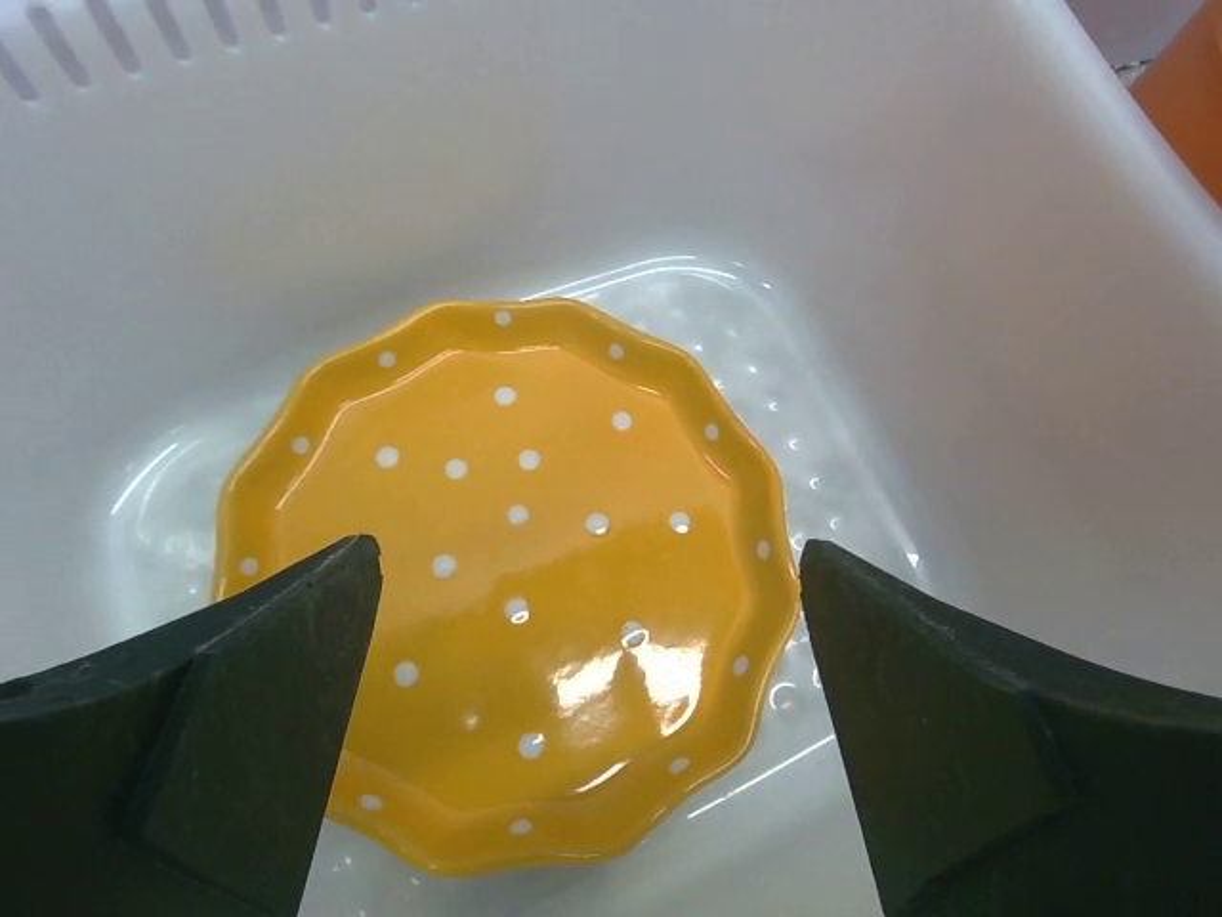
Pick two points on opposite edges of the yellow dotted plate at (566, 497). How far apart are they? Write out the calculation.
Physical span ≈ 18.9 cm
Edge pixels: (391, 329), (649, 828)
Span in the image = √((649 - 391)² + (828 - 329)²) = 562 px
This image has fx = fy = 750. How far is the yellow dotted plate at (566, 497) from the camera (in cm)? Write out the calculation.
Distance = focal length · physical span / span in the image = 750 · 18.9 / 562 = 25.2 cm
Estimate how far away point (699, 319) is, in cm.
31.0
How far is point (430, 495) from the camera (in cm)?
26.7
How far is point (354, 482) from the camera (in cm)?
26.5
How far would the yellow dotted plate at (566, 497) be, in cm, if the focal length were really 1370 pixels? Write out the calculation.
Distance = focal length · physical span / span in the image = 1370 · 18.9 / 562 = 46.1 cm
